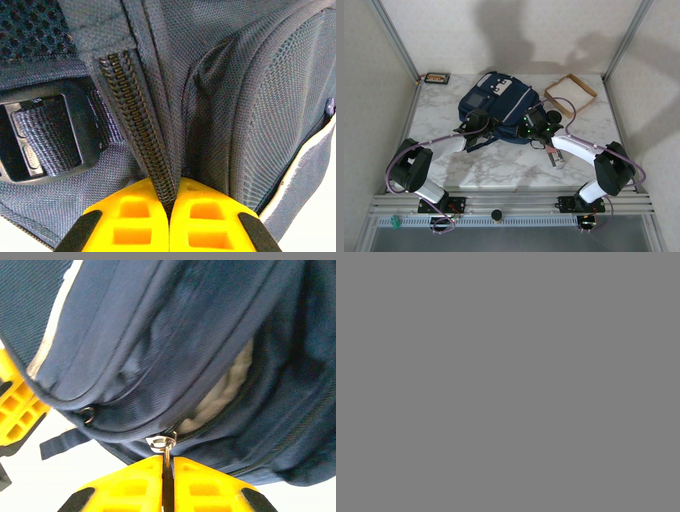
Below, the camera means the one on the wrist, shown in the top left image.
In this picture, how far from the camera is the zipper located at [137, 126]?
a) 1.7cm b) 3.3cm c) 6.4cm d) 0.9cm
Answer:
c)
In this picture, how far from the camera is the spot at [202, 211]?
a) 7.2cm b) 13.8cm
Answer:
a)
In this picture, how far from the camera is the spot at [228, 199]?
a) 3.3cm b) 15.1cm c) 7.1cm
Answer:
c)
